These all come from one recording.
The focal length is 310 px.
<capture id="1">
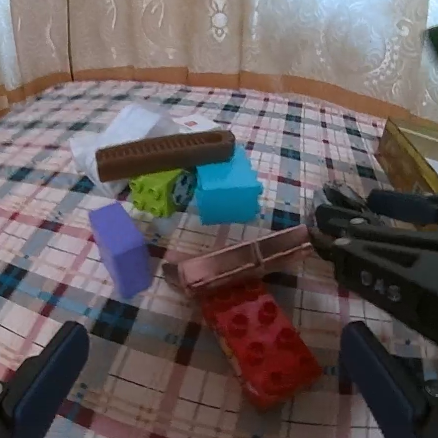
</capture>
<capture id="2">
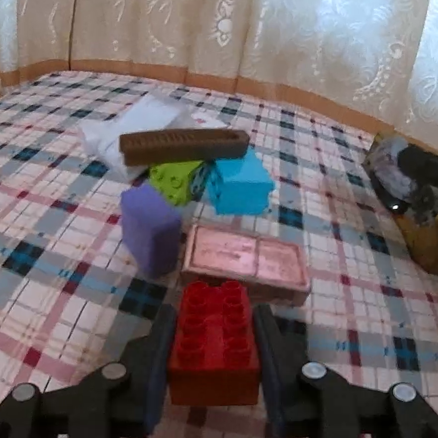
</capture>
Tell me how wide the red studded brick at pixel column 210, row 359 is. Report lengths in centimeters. 2.6
